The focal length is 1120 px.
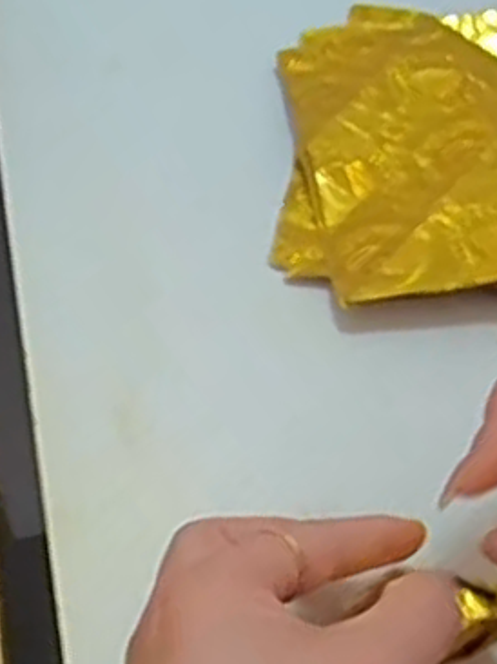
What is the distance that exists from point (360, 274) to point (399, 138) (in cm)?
6.9

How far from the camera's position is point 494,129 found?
416mm

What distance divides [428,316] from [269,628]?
16.6 centimetres

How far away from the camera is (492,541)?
254 millimetres

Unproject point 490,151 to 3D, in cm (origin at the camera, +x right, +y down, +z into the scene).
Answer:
(8.8, -6.6, 40.7)

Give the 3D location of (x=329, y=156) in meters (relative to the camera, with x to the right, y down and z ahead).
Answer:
(0.030, -0.064, 0.417)

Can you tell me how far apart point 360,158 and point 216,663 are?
0.23m

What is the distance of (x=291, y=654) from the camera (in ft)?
0.75

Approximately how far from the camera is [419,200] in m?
0.40

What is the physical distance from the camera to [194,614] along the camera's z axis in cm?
23.9

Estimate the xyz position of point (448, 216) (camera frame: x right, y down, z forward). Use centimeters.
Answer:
(6.9, -4.0, 38.5)

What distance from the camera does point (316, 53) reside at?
1.504 ft

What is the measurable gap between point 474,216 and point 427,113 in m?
0.06

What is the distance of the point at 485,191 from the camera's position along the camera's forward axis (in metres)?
0.39

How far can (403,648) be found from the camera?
9.17 inches

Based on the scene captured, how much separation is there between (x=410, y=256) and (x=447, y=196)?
0.03m

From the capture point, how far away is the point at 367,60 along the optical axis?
449 mm
